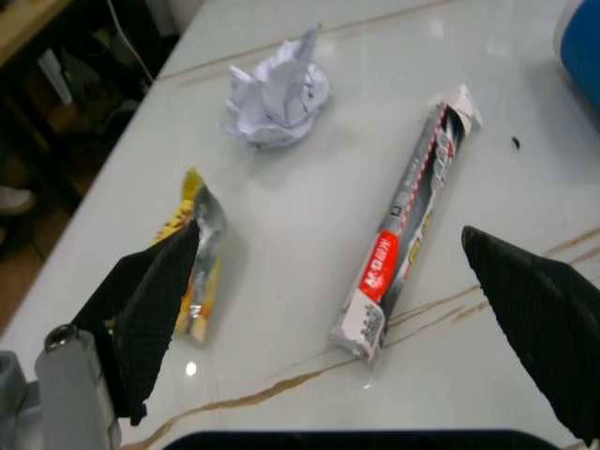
[INFO] real distance the tube at pixel (405, 239) to the crumpled white paper at pixel (277, 89) (meters): 0.16
[INFO] the crumpled white paper at pixel (277, 89) depth (from camera) (meters): 0.29
[INFO] the surface at (527, 157)–the surface at (163, 104) distance (meters): 0.44
